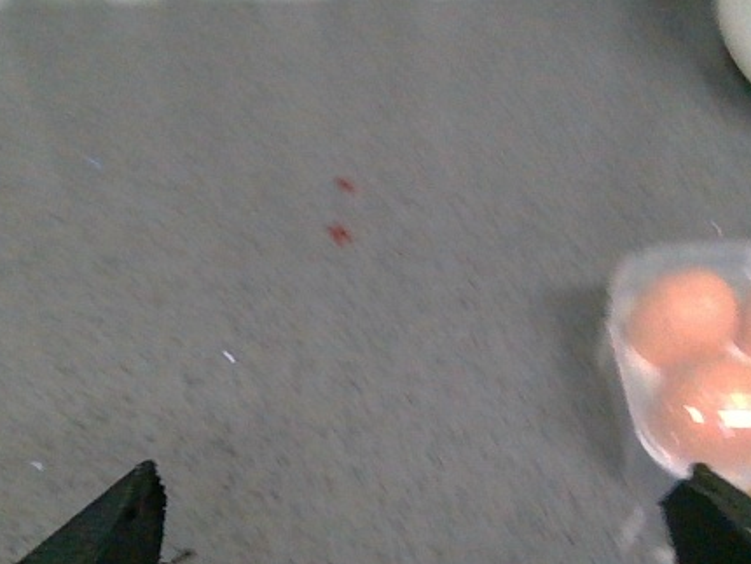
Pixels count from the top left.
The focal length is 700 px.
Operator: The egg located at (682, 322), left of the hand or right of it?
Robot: Right.
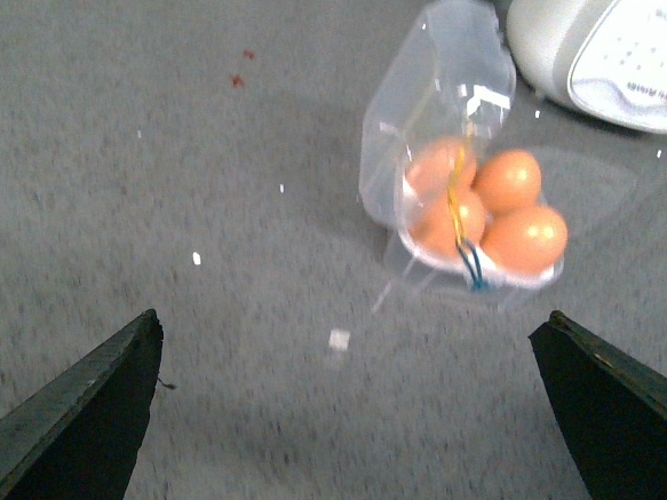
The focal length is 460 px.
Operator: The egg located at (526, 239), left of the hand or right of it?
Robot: Right.
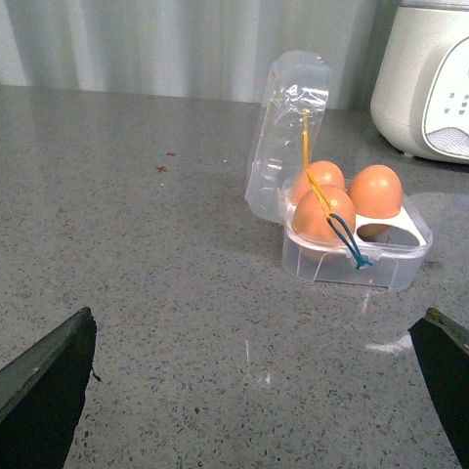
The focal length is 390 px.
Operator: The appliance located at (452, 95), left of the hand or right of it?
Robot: Right.
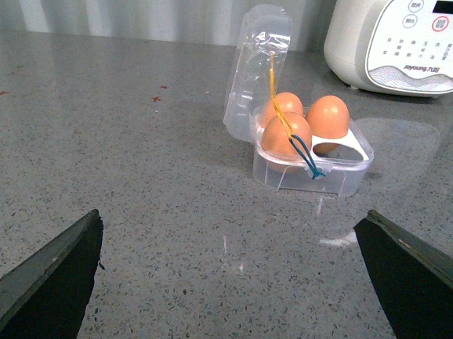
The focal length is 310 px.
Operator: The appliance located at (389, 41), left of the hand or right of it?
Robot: Right.
